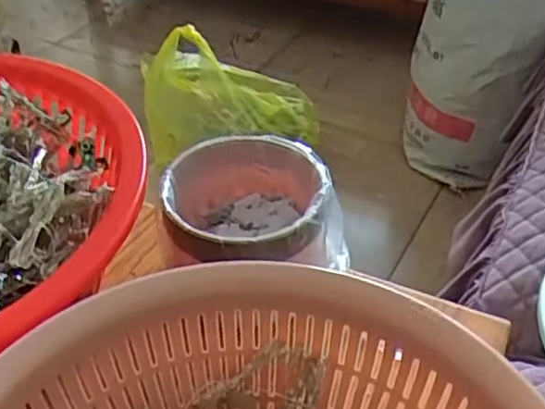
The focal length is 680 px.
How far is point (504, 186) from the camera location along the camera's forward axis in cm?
81.0

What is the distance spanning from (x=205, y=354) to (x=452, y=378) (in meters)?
0.134

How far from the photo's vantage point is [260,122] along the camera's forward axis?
4.137 feet

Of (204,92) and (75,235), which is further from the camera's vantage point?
(204,92)

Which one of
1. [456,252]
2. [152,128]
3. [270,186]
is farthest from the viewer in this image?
[152,128]

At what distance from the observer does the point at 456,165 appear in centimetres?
145.8

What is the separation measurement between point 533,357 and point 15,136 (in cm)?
50.5

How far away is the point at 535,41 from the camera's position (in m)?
1.194

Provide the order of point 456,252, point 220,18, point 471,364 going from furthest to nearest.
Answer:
point 220,18, point 456,252, point 471,364

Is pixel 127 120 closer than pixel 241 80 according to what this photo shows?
Yes

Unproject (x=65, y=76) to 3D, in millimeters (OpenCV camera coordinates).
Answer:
(-157, -97, 509)

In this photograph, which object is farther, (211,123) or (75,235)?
(211,123)

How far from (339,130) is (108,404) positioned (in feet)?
4.291

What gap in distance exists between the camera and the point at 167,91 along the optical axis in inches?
51.12

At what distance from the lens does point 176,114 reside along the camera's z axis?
4.336 ft

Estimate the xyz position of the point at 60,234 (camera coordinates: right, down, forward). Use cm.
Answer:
(-13.0, 1.8, 41.4)

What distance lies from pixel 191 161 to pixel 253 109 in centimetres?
76.8

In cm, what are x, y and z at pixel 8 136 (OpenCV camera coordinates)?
(-18.3, -4.7, 46.6)

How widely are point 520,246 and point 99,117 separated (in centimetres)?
44.7

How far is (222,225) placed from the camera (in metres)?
0.522

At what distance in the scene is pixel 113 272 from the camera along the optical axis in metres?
0.524

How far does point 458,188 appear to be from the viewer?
144.1 cm

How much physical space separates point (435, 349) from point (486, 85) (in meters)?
1.078
